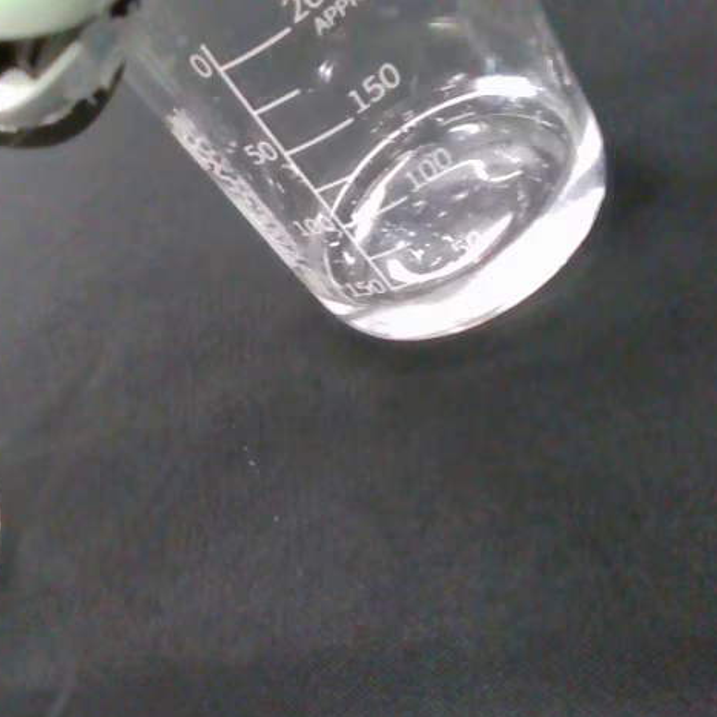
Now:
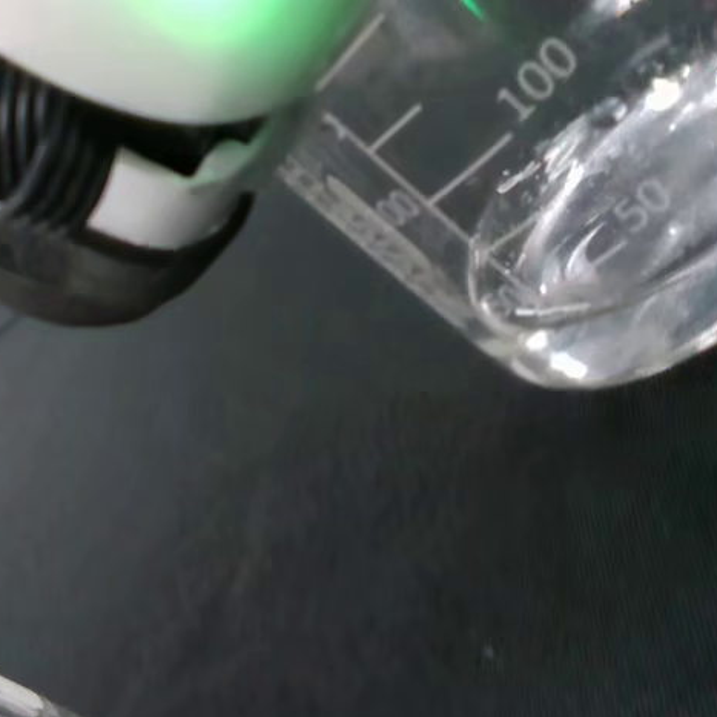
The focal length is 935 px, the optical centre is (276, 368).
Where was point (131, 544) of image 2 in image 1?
[10, 323]
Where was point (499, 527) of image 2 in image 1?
[282, 382]
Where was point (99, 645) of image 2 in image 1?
out of view
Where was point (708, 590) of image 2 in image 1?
[385, 452]
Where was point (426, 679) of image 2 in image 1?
[209, 474]
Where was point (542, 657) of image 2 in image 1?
[283, 474]
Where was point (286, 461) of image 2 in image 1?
[147, 288]
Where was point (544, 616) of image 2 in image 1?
[291, 448]
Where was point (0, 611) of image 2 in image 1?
out of view
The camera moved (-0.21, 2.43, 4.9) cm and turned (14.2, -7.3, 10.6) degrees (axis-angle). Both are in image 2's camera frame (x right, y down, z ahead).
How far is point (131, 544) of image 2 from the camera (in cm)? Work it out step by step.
Same point in image 1: (10, 323)
Lens distortion: small
With the camera's turn undone = (10, 323) rotated by (-14.2, 7.3, -10.6) degrees = (148, 593)
Disparity in y = 593 − 544 = 49 px
Pixels from centre = 593 − 368 = 225 px
Depth = (focal length × move down − pixels from centre × move ahead) / disparity = (935 × 2.43 − 225 × 4.9) / 49 = (2272.05 − 1102.5) / 49 = 1169.55 / 49 = 23.9 cm
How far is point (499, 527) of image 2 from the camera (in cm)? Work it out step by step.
Same point in image 1: (282, 382)
Lens distortion: small
With the camera's turn undone = (282, 382) rotated by (-14.2, 7.3, -10.6) degrees = (429, 607)
Disparity in y = 607 − 527 = 80 px
Pixels from centre = 607 − 368 = 239 px
Depth = (focal length × move down − pixels from centre × move ahead) / disparity = (935 × 2.43 − 239 × 4.9) / 80 = (2272.05 − 1171.1) / 80 = 1100.95 / 80 = 13.8 cm
